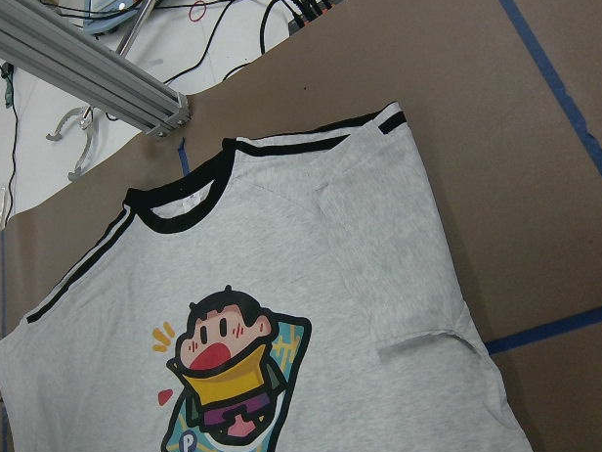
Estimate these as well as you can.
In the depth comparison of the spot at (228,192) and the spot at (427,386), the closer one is the spot at (427,386).
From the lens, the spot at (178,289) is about 0.538 m away.
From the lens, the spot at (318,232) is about 0.463 m away.
